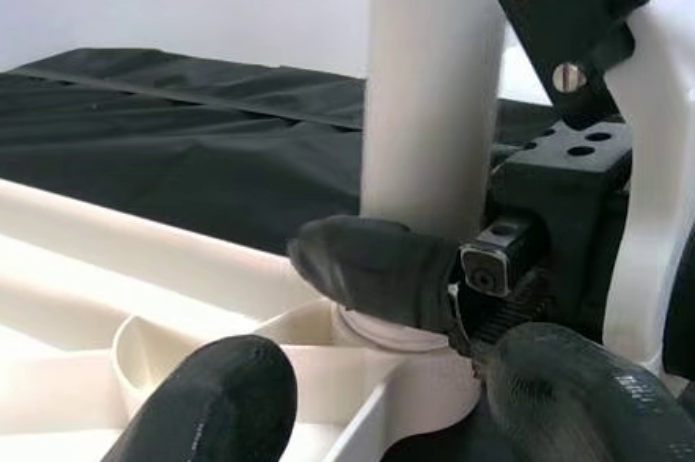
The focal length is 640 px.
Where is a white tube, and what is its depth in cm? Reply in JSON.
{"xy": [436, 13], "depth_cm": 15.5}
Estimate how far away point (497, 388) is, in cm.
9.7
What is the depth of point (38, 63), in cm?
57.2
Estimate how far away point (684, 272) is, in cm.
12.2
